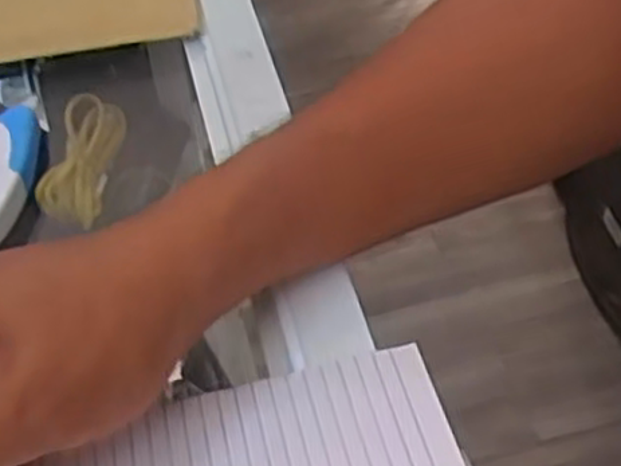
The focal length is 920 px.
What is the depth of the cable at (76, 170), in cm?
69.2
